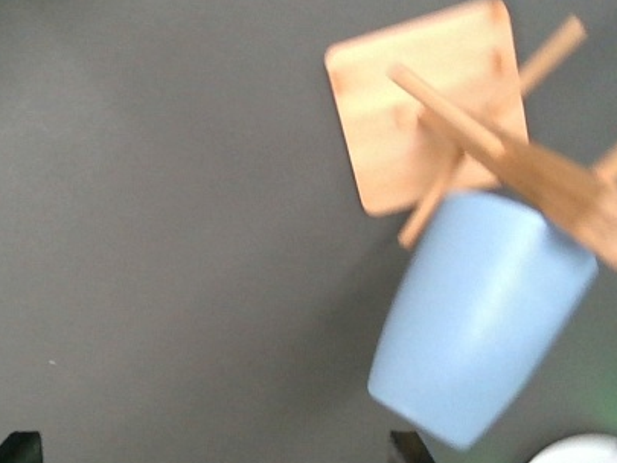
The spot at pixel <290, 3> is at a depth of 0.529 m.
As far as I can tell, the cup located at <480, 319> is 0.267 m from the camera.
From the lens, the spot at pixel <320, 198> is about 0.587 m away.
A string stretched from the cup located at <480, 319> to the spot at pixel <488, 163> would measure 0.117 m.
Looking at the spot at pixel <47, 223> and the spot at pixel <488, 163>, the camera sits closer to the spot at pixel <488, 163>.
Of the spot at pixel <200, 67> and the spot at pixel <402, 305>, the camera is farther from the spot at pixel <200, 67>.
The spot at pixel <281, 456> appears at a camera distance of 0.684 m.
